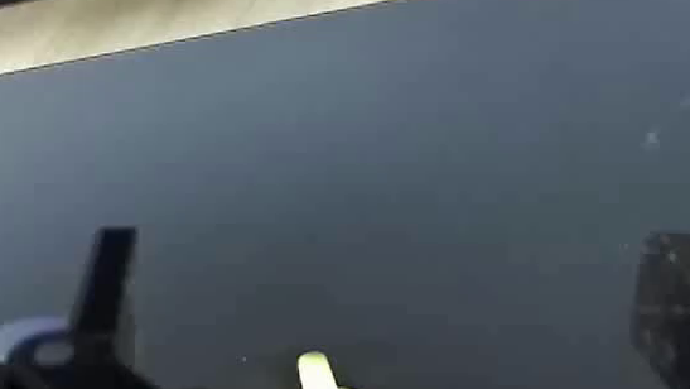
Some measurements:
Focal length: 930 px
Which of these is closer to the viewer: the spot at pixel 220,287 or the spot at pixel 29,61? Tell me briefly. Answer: Closer: the spot at pixel 220,287
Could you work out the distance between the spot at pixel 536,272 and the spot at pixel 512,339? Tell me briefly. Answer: About 0.048 meters.
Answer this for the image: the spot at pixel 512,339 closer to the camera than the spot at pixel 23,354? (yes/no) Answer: No
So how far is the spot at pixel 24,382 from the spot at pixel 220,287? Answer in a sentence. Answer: They're about 0.505 meters apart.
